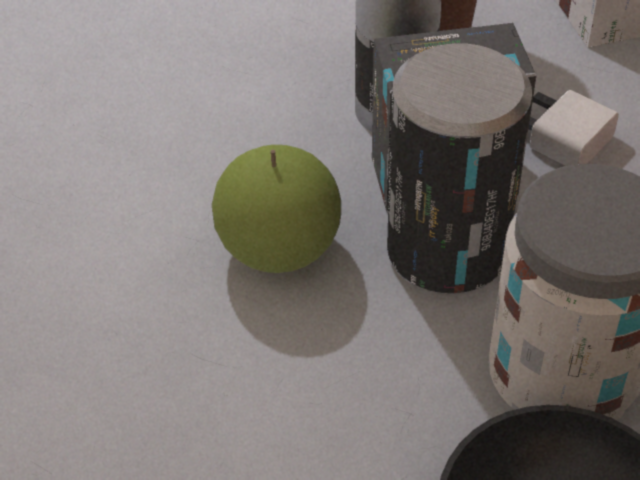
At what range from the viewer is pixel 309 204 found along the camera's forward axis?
60.1 cm

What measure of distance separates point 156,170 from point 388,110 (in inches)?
6.18

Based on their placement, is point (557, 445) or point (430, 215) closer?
point (557, 445)

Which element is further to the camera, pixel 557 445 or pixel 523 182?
pixel 523 182

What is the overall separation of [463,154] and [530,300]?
79 mm

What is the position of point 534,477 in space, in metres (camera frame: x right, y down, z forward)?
(0.099, 0.110, 0.548)

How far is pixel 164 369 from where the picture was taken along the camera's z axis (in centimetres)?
60.1

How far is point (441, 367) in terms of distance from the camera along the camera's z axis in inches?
23.55

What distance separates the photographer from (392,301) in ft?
2.058

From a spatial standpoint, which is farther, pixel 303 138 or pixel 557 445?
pixel 303 138

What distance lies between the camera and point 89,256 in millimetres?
653

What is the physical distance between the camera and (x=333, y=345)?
0.609 metres

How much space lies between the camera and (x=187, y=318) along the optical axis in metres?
0.622

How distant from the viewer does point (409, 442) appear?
56.9 cm

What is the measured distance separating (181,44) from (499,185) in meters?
0.289

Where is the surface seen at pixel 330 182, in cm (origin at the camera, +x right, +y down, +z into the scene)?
(0.5, -3.0, 61.6)

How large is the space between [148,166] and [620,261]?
0.312m

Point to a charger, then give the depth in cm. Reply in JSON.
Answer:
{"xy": [571, 128], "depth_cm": 68.4}
